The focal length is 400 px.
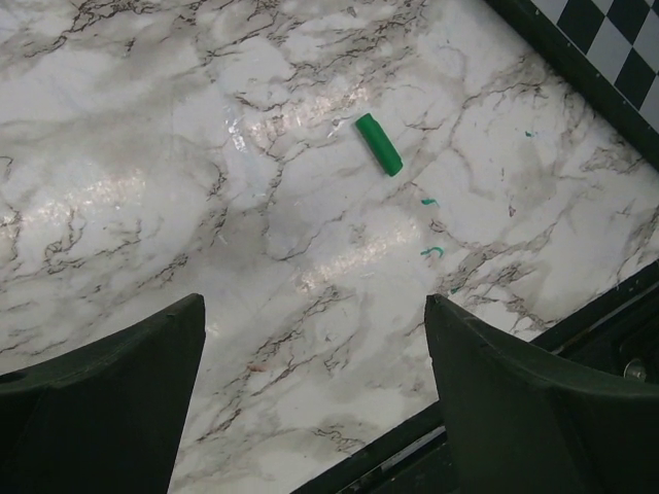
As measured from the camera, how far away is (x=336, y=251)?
26.3 centimetres

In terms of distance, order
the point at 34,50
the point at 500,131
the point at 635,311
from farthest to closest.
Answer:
the point at 635,311
the point at 500,131
the point at 34,50

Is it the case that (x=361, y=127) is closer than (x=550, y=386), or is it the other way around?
(x=550, y=386)

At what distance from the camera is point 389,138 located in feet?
0.882

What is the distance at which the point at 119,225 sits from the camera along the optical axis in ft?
0.714

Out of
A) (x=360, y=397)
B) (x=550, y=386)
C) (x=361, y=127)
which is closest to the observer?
(x=550, y=386)

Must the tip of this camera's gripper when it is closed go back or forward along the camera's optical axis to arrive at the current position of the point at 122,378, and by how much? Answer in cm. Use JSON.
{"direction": "back", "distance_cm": 6.1}

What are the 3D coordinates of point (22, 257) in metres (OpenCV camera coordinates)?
(-0.158, 0.003, 0.203)

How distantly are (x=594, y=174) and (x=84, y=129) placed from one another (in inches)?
14.76

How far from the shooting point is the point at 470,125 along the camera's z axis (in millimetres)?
290

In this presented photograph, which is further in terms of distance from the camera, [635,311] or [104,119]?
[635,311]

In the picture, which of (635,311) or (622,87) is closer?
(622,87)

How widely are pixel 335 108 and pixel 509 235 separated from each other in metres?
0.167

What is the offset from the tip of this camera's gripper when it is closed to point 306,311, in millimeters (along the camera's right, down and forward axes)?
(-10, 19, 111)

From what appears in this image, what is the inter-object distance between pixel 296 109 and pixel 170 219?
0.099 metres

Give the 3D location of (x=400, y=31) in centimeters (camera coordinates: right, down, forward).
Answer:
(4.5, -14.6, 26.4)

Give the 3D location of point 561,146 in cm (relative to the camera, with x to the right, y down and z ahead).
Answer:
(18.5, -8.5, 32.3)

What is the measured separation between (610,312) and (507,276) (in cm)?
12.9

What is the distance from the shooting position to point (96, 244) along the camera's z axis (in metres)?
0.214

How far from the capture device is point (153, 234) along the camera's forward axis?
224mm

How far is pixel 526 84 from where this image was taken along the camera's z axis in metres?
0.305

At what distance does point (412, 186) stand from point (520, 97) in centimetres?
11.7

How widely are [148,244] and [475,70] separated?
0.249 m

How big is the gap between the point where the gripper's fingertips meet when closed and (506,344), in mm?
71

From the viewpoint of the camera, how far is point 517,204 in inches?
12.29

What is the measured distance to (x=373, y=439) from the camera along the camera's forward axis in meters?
0.286

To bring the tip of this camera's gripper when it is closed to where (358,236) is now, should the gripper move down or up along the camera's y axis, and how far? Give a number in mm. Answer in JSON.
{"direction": "up", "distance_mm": 29}
